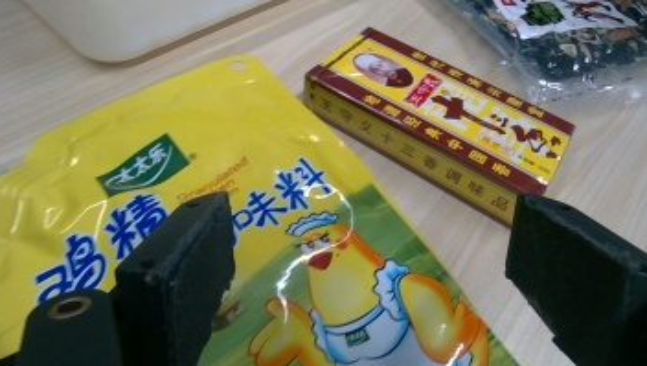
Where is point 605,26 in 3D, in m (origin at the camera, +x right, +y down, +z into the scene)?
(0.193, -0.107, 0.266)

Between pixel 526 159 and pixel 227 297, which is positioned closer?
pixel 227 297

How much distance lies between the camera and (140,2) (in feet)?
0.634

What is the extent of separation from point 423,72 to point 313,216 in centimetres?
10.6

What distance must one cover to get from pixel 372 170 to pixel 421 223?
0.116 ft

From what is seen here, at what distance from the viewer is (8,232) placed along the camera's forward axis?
14.4cm

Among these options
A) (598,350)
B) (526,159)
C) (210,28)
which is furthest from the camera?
(210,28)

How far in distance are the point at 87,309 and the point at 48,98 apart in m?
0.183

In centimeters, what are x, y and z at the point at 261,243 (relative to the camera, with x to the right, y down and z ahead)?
(-2.1, 2.1, 13.7)

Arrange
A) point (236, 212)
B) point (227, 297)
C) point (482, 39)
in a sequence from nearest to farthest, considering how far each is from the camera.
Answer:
point (227, 297) → point (236, 212) → point (482, 39)

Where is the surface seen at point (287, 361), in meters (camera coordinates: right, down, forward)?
(-0.010, 0.051, 0.113)

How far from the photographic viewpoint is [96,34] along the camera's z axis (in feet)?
0.673

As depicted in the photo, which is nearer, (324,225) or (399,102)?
(324,225)

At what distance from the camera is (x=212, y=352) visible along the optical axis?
0.116 meters

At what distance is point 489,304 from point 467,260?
0.065 ft

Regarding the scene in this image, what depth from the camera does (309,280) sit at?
128 mm

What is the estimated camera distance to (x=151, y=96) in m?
0.187

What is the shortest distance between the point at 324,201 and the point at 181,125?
74 mm

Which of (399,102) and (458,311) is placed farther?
(399,102)

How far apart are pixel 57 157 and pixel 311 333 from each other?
127 millimetres

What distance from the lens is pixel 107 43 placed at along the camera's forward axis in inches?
8.24

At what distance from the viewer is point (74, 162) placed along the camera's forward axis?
163mm

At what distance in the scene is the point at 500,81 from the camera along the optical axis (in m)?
0.243
